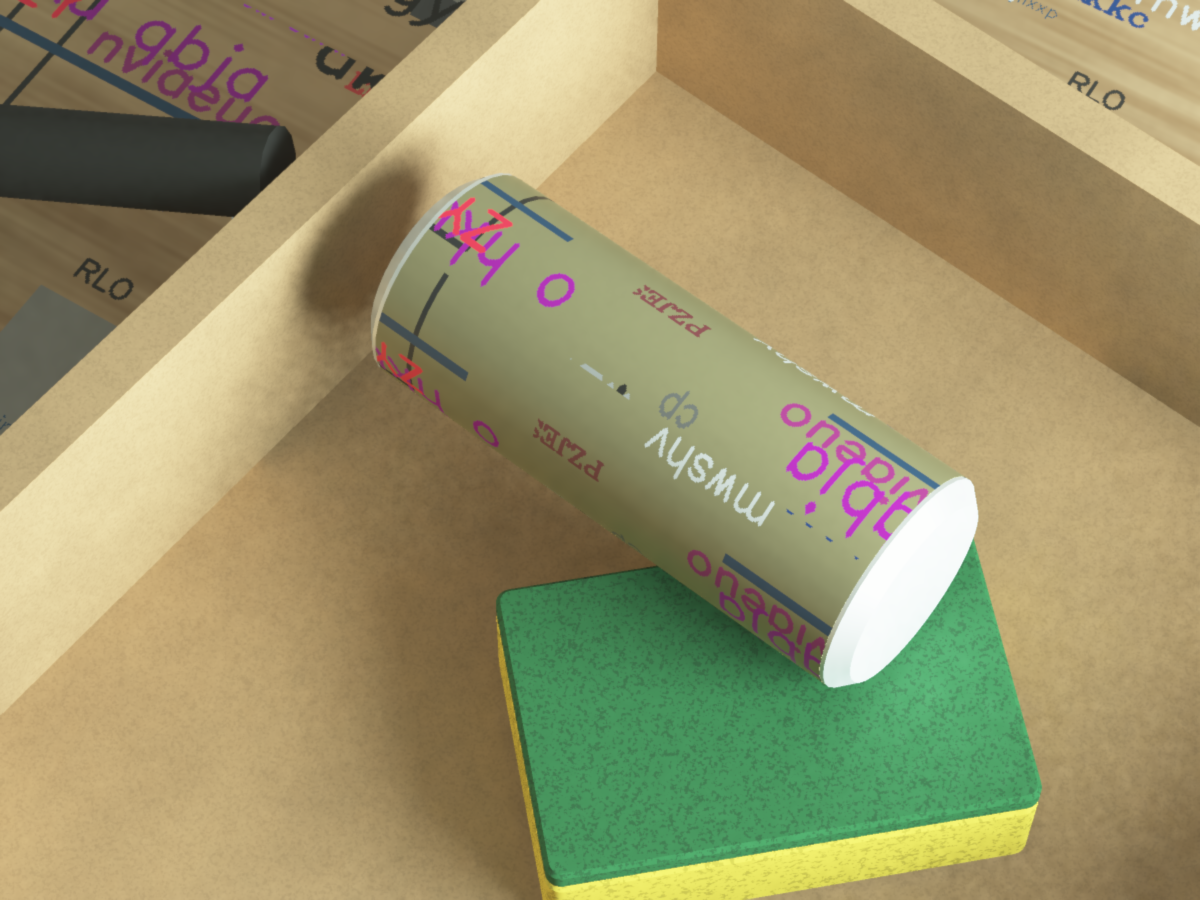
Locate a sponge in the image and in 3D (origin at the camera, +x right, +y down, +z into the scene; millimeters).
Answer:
(752, 745), at (33, 64, 675)

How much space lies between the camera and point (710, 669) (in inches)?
26.93

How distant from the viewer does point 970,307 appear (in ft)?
2.52

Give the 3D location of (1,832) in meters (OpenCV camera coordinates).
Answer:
(-0.133, 0.085, 0.698)

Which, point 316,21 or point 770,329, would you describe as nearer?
point 770,329

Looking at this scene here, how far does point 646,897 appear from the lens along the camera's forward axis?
2.221 ft

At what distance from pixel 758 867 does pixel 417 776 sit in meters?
0.08

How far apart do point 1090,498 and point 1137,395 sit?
0.03 m

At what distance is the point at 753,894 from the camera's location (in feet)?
2.25

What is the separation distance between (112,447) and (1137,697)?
0.24 m

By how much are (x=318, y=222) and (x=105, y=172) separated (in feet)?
0.17

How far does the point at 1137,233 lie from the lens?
2.340 feet

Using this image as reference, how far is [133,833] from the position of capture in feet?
2.29

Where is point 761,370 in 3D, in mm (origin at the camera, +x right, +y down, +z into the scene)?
(34, -17, 664)

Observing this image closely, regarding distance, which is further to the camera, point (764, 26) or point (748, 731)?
point (764, 26)

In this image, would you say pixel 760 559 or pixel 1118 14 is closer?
pixel 760 559

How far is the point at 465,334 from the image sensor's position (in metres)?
0.68

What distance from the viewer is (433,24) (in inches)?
32.17
